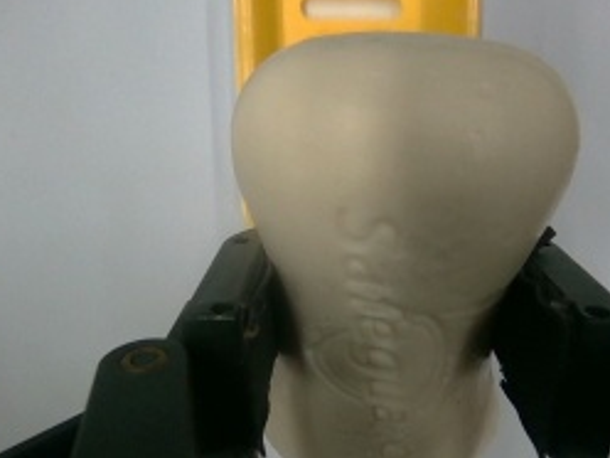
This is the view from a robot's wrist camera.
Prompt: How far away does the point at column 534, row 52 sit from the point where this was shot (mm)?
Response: Somewhere near 243 mm.

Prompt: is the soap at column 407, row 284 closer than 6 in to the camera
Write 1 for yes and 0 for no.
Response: 1

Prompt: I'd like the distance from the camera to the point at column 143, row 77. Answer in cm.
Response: It's roughly 23.5 cm from the lens.

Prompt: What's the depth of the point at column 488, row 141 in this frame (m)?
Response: Looks like 0.058 m.

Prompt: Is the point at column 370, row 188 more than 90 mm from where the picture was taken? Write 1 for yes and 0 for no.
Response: 0

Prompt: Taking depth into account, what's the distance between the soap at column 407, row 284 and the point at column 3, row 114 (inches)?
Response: Looks like 8.9 in.

